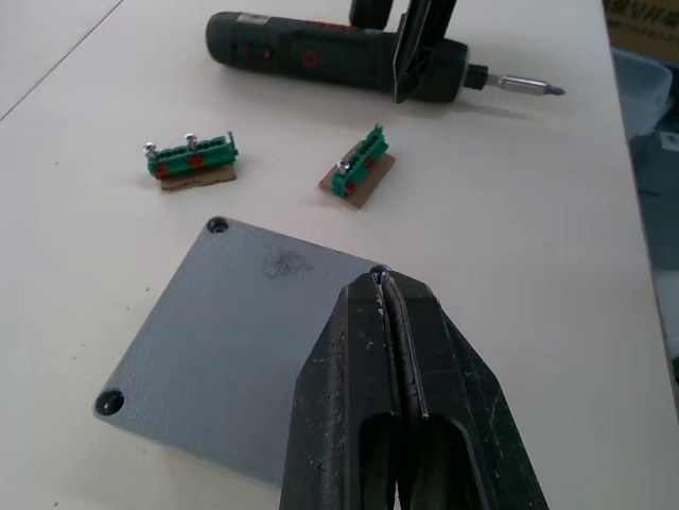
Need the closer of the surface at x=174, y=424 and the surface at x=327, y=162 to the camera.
The surface at x=174, y=424.
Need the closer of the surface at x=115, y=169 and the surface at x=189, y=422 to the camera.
The surface at x=189, y=422.
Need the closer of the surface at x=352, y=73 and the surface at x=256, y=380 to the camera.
The surface at x=256, y=380.
